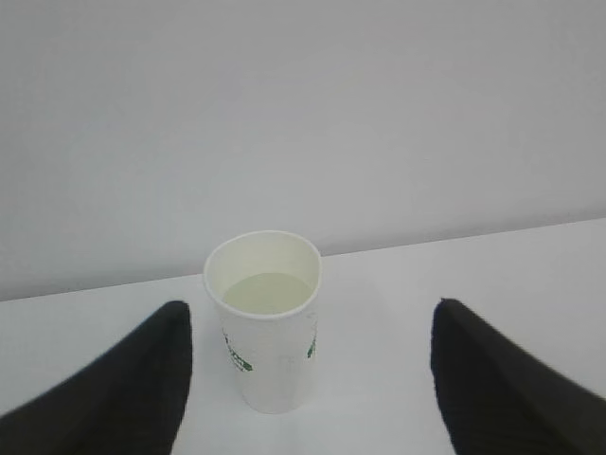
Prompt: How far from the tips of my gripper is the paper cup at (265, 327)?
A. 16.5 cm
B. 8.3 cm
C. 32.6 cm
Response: A.

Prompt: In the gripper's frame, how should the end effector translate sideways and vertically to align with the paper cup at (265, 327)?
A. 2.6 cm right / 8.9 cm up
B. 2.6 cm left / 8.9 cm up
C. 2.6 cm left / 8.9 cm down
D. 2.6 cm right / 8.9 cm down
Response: C.

